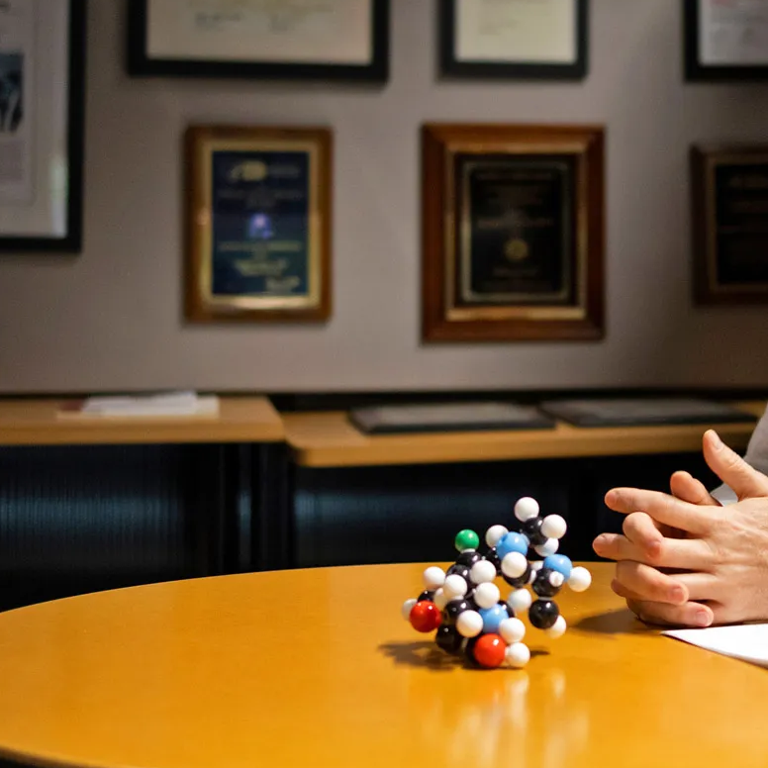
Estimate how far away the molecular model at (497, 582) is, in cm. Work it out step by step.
Opposite edges: (564, 518), (445, 651)
Physical size ≈ 16.4 cm
Size in the image = √((564 − 445)² + (651 − 518)²) = 178 px
Focal length ≈ 1620 px
Depth = focal length × physical size ÷ size in the image = 1620 × 16.4 ÷ 178 = 149.3 cm
